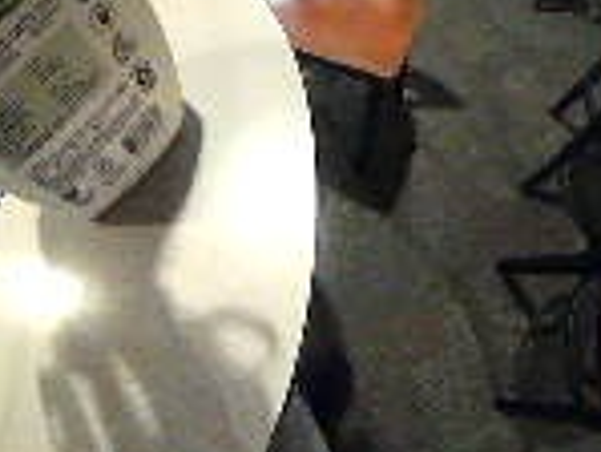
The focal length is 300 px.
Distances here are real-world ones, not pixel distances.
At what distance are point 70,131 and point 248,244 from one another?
3.62 inches

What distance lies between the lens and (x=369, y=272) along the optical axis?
892 mm

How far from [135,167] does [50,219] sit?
7.3 cm

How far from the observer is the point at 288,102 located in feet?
0.535

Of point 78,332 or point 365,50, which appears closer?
point 78,332

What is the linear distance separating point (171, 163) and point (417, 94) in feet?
3.821

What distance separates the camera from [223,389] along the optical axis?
127mm

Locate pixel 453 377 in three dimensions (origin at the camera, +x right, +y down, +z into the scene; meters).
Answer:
(0.448, 0.451, 0.813)

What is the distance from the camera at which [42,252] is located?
14.1 centimetres

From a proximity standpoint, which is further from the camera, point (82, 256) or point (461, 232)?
point (461, 232)

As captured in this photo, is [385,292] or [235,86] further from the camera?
[385,292]

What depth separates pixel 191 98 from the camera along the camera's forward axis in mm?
166

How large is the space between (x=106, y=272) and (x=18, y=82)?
0.339 ft

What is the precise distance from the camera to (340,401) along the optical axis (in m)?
0.799

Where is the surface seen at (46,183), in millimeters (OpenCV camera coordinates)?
(-105, -13, 99)

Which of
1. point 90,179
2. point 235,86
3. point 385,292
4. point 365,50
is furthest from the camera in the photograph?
point 385,292

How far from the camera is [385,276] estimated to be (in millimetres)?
891

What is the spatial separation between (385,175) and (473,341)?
583 millimetres

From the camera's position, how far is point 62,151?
9.5 cm

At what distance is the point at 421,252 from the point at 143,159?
35.45 inches

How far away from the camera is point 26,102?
7.0 cm

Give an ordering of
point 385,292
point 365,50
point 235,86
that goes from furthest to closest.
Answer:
1. point 385,292
2. point 365,50
3. point 235,86

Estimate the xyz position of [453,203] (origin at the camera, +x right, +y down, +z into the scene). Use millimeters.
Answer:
(502, -58, 953)
